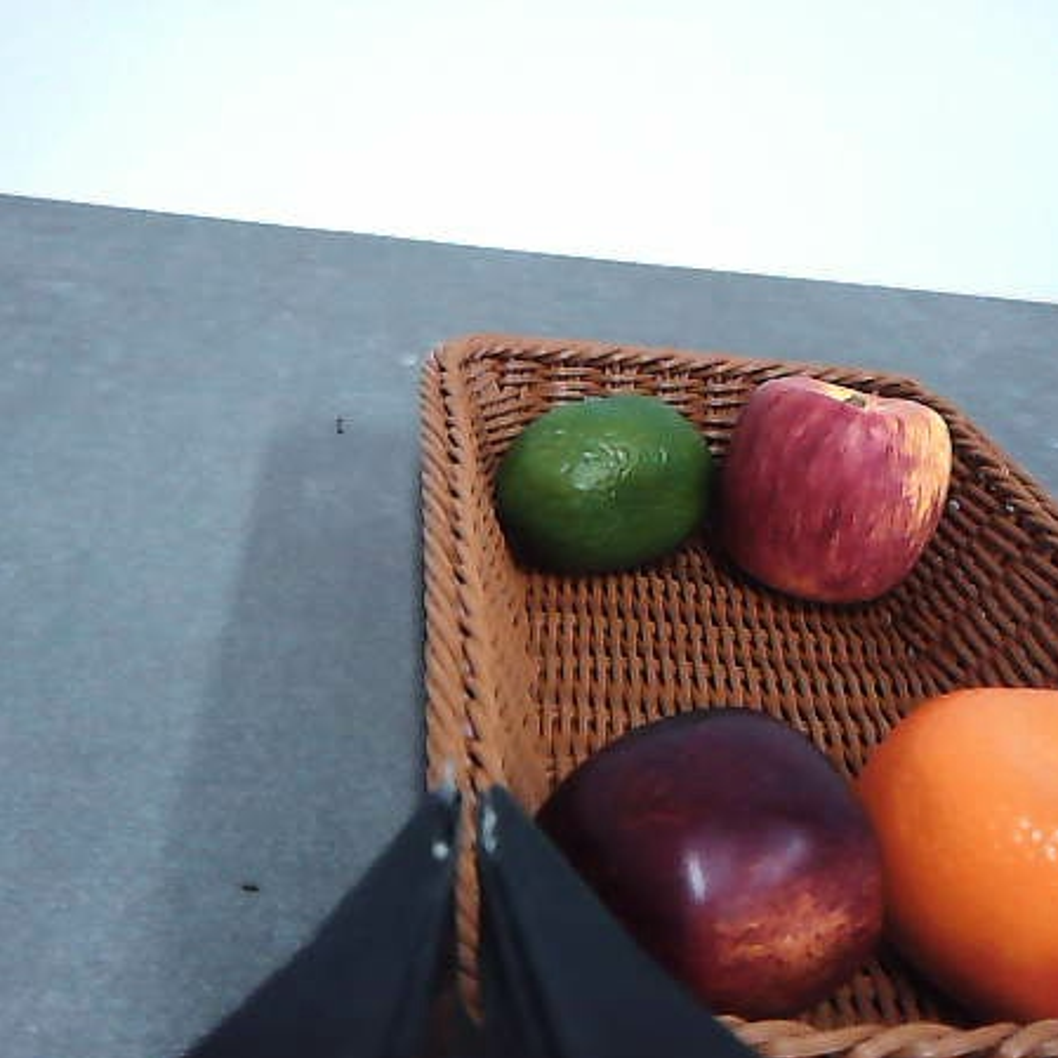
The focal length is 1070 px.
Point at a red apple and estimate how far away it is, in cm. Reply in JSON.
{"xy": [837, 472], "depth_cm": 32.8}
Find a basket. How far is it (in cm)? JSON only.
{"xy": [545, 665], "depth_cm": 32.1}
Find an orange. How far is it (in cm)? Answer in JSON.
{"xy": [1037, 814], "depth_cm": 20.9}
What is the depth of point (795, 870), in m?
0.193
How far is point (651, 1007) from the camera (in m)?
0.081
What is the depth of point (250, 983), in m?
0.235
